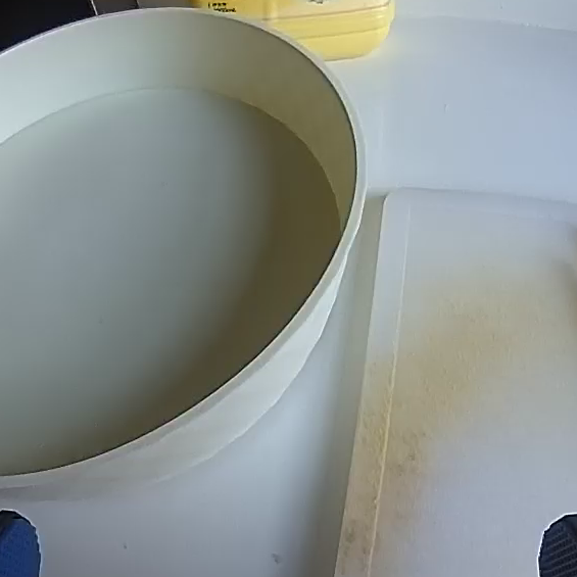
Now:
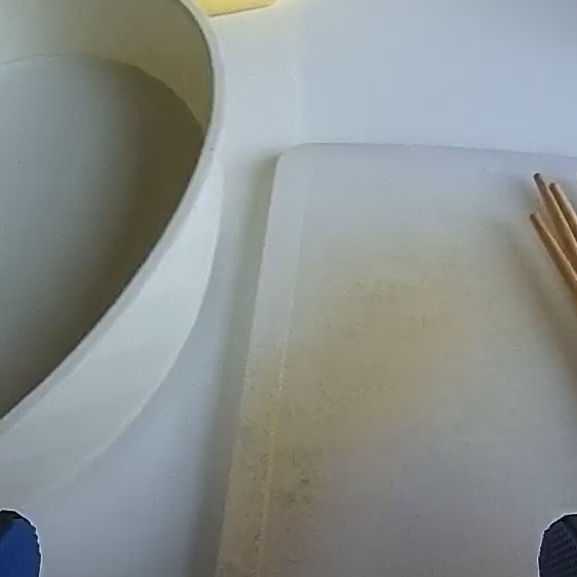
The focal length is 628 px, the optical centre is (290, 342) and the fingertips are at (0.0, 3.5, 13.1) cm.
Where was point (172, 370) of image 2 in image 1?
[303, 367]
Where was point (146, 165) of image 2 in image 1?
[277, 195]
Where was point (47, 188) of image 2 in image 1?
[188, 208]
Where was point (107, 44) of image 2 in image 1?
[234, 85]
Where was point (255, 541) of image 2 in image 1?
[373, 501]
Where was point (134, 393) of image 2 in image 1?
[278, 384]
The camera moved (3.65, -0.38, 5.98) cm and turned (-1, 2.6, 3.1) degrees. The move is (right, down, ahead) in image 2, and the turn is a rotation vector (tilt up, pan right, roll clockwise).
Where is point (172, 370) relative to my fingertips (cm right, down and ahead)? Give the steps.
In image 1: (303, 367)
Lens distortion: small
With the camera's turn undone = (303, 367) rotated by (1, -2.6, -3.1) degrees = (276, 356)
Parallax in x = 276 - 172 = 104 px
Pixels from centre = 276 - 290 = -14 px
Depth = (focal length * move right - pixels from centre * move ahead) / parallax = (628 * 3.65 - (-14) * 5.98) / 104 = (2292.2 - (-83.72)) / 104 = 2375.92 / 104 = 22.8 cm
Right of the camera = (x - centre x) * depth / focal length = (172 - 290) * 22.8 / 628 = -4.3 cm
Down from the camera = (y - centre y) * depth / focal length = (370 - 342) * 22.8 / 628 = 1.0 cm
Offset = (right, down, depth) - fingertips = (-4.3, 1.0, 22.8) - (0.0, 3.5, 13.1) = (-4.3, -2.5, 9.7) cm
Between the fingers? no
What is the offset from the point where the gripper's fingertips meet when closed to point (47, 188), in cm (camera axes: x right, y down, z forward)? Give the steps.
In image 1: (188, 208)
Lens distortion: too large to triangulate
Estimated depth: about 25.8 cm
Right of the camera: about -10.8 cm
Down from the camera: about -6.8 cm
Offset = (right, down, depth) - fingertips = (-10.8, -6.8, 25.8) - (0.0, 3.5, 13.1) = (-10.8, -10.3, 12.7) cm
Between the fingers? no
